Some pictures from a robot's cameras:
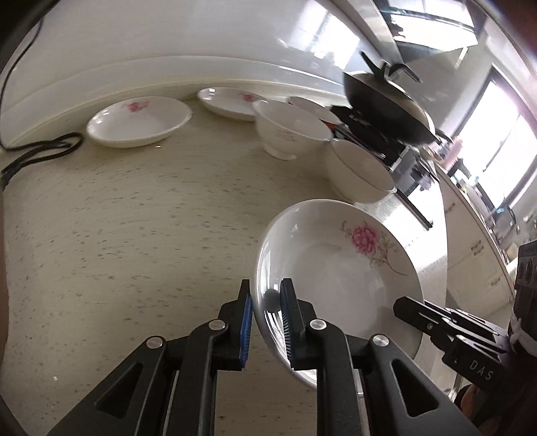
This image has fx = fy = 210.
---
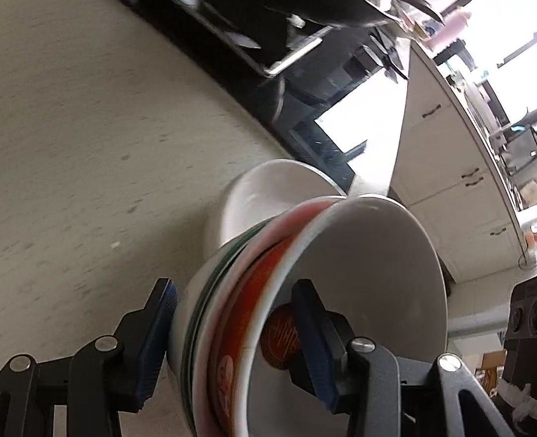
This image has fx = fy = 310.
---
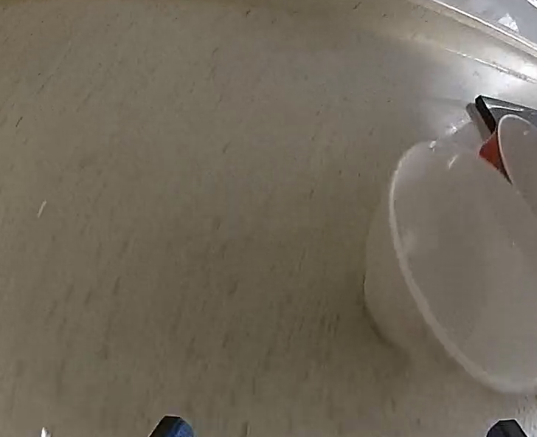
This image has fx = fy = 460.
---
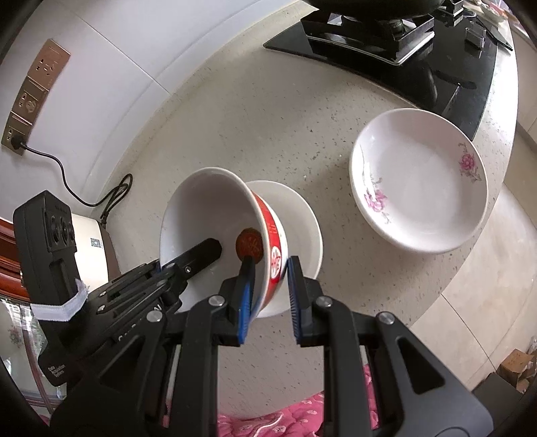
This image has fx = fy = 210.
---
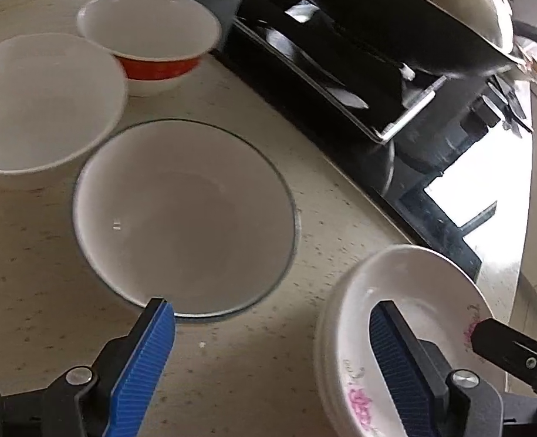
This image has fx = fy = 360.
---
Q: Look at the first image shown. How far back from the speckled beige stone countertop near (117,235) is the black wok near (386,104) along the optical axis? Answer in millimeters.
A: About 165 millimetres
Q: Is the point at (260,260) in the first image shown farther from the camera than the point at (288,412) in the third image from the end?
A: Nope
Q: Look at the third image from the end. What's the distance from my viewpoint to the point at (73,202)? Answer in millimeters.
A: About 185 millimetres
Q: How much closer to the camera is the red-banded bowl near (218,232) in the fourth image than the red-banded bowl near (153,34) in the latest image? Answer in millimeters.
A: 107 millimetres
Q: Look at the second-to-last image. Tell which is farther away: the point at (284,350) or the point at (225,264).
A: The point at (284,350)
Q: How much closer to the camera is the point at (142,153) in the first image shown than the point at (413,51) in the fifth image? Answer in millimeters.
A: 64 millimetres
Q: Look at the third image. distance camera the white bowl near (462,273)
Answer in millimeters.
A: About 218 millimetres
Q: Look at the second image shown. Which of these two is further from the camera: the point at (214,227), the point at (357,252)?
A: The point at (214,227)
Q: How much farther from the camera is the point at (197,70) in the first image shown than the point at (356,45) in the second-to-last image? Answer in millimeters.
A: 61 millimetres
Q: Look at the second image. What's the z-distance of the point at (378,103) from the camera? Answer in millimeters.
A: About 486 millimetres
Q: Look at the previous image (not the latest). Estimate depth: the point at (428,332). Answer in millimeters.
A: About 130 millimetres
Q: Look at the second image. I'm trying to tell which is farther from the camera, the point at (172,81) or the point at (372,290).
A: The point at (172,81)
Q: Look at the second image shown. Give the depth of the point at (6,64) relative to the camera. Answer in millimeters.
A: About 152 millimetres
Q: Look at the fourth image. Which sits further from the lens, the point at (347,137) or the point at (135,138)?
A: The point at (135,138)
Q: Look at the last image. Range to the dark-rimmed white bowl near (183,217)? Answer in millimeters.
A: About 205 millimetres
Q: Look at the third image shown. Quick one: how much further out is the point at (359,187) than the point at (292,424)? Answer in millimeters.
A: About 85 millimetres
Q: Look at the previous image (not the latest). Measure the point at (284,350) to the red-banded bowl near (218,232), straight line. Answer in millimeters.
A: About 145 millimetres
